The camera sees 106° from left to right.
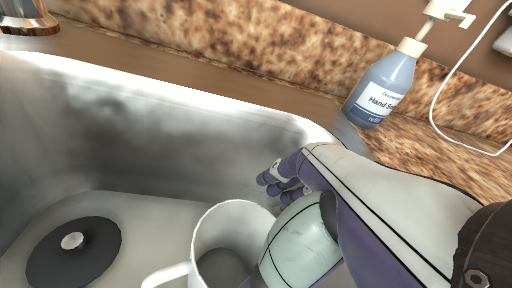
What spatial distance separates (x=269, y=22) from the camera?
0.271 meters

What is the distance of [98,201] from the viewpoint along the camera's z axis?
26.4 centimetres

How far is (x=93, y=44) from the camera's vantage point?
22.0 cm

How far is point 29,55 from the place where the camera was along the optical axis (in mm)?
176

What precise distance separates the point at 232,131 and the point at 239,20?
6.11 inches

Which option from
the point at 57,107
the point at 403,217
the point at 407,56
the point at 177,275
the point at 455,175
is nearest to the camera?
the point at 403,217

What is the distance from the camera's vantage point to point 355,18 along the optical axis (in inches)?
11.46

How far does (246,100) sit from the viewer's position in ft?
0.758

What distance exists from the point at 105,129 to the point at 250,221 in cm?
20.2

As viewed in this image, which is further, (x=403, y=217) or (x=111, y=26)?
(x=111, y=26)

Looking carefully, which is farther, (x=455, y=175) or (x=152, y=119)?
(x=455, y=175)

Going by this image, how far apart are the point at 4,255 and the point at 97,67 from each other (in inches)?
8.40

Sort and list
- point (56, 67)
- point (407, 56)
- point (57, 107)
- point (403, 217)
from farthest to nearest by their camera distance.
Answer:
point (407, 56), point (57, 107), point (56, 67), point (403, 217)

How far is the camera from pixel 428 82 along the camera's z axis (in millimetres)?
344

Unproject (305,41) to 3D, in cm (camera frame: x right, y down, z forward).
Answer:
(7.3, -15.2, 29.0)

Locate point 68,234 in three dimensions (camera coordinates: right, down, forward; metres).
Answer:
(-0.215, 0.104, 0.224)

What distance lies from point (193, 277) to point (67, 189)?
0.220 m

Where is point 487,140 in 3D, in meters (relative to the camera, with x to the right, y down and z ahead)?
(0.533, -0.008, 0.450)

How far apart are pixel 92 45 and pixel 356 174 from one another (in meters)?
0.289

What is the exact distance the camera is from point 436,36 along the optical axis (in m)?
0.314

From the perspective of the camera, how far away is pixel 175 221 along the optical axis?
0.912 feet

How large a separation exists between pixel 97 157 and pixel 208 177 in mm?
145

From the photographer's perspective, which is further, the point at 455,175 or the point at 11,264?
the point at 455,175
